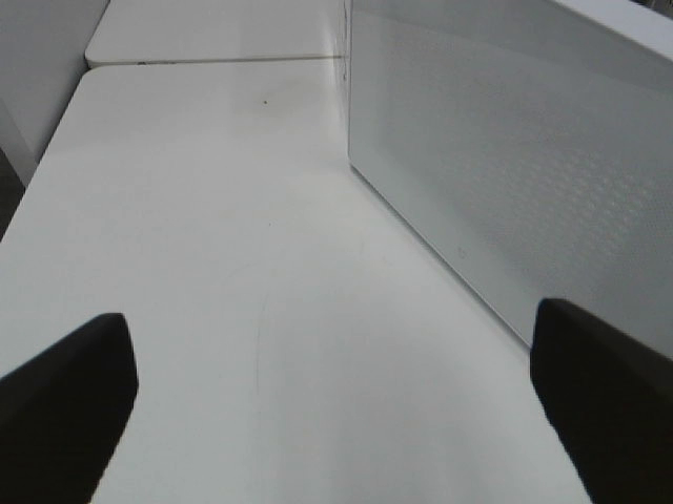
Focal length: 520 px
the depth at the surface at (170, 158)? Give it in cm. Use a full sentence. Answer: Relative to the camera, the surface at (170, 158) sits at a depth of 57.0 cm.
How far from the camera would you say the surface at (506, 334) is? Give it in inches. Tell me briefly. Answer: The surface at (506, 334) is at a depth of 16.1 in.
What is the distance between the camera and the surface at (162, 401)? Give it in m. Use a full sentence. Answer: Measured from the camera, the surface at (162, 401) is 0.377 m away.
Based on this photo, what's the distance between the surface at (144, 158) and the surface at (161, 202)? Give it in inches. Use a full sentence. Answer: Between the surface at (144, 158) and the surface at (161, 202), the distance is 3.1 in.
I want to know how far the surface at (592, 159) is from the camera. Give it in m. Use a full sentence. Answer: The range from the camera to the surface at (592, 159) is 0.285 m.
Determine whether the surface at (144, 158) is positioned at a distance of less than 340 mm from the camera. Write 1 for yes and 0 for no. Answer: 0
